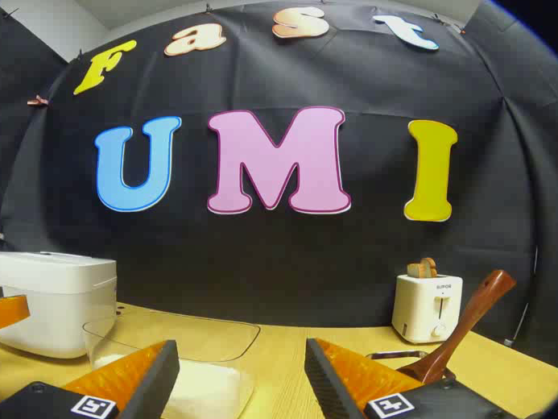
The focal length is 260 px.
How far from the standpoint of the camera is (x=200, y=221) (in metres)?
0.66

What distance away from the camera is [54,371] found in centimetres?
20.9

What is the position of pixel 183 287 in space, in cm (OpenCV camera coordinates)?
(-27.2, 25.3, 67.4)

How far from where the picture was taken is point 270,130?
65.0 cm

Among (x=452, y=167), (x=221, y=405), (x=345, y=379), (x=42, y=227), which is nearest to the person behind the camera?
(x=345, y=379)

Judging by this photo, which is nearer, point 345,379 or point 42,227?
point 345,379

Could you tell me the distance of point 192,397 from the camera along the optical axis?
17.8 centimetres

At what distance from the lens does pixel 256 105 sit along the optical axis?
2.166ft

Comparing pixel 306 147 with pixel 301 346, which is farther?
pixel 306 147

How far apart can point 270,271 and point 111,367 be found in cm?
58.9

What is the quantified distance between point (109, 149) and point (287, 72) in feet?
1.99

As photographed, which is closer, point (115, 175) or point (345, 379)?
point (345, 379)

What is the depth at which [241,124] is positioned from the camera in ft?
2.14

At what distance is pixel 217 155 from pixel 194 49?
49.5 cm

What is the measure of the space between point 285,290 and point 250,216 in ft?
0.80

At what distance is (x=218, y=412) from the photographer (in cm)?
18.4

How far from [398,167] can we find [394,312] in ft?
1.45

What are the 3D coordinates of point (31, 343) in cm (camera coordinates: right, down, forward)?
(-39.8, 24.4, 21.5)

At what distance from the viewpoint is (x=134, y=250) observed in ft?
2.20

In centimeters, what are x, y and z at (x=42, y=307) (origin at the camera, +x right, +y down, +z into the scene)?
(-34.7, 15.9, 23.5)

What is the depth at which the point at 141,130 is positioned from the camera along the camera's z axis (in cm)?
67.0

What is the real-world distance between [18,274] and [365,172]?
2.484 ft

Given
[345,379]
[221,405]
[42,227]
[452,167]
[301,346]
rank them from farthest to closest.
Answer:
1. [42,227]
2. [452,167]
3. [301,346]
4. [221,405]
5. [345,379]
